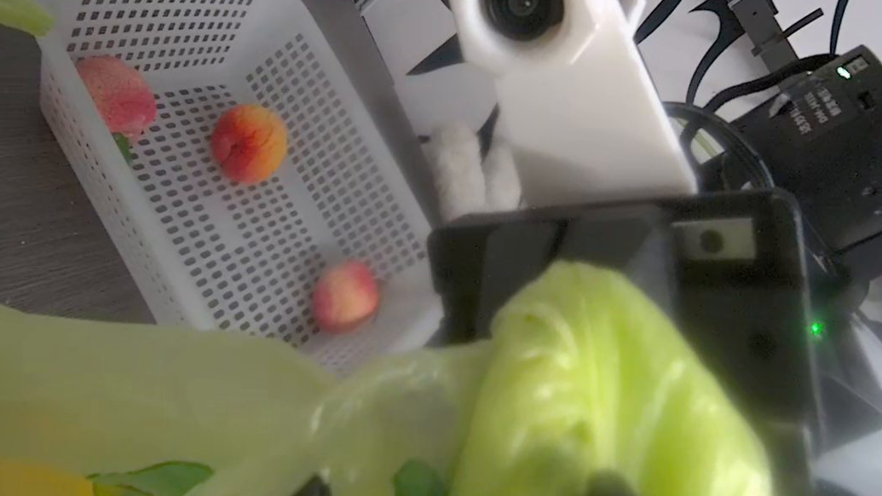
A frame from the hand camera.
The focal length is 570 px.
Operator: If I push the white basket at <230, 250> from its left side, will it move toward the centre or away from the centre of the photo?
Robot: toward the centre
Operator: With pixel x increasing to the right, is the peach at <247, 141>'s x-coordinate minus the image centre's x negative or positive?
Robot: negative
